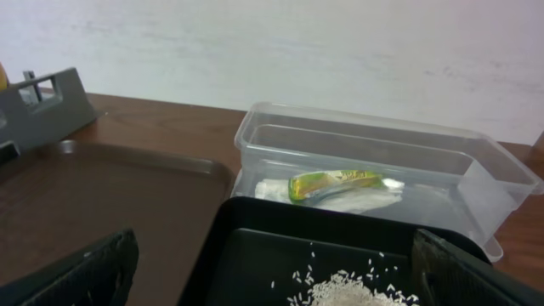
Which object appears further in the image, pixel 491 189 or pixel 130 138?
pixel 130 138

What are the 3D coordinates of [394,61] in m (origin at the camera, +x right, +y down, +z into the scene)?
(0.248, -0.178, 0.542)

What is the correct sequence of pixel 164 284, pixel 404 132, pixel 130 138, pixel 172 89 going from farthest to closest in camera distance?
pixel 172 89, pixel 130 138, pixel 404 132, pixel 164 284

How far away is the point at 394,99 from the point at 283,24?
277 mm

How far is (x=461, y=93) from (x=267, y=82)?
0.400 m

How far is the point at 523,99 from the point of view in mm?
558

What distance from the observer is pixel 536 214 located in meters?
0.397

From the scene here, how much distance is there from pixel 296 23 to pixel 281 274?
44.5 centimetres

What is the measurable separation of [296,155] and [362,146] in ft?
0.493

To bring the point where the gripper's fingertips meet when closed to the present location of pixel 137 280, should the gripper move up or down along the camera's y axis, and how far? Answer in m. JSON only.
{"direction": "down", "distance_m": 0.084}

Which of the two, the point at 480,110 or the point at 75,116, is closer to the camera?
the point at 75,116

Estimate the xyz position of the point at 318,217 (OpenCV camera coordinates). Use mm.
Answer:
(53, 71, 300)

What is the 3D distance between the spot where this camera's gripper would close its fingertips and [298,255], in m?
0.215

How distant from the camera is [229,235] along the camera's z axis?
308mm

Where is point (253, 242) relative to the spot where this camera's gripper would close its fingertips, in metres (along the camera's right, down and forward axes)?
(-0.017, 0.065, 0.208)

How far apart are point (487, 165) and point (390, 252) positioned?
0.170m

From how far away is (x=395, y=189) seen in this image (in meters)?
0.352

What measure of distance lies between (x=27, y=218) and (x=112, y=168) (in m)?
0.112

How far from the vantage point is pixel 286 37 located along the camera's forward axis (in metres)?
0.537

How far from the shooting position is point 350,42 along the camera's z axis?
0.532 m

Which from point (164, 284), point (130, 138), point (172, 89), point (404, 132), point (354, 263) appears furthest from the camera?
point (172, 89)

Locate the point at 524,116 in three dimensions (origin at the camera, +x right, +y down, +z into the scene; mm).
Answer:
(538, -75, 575)

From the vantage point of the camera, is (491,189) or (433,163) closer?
(491,189)

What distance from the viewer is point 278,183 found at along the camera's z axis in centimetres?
34.8

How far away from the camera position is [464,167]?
378mm

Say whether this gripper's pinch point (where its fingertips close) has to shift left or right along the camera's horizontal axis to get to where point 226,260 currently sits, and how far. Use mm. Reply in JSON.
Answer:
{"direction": "left", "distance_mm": 44}

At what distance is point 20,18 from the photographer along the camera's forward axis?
0.556 meters
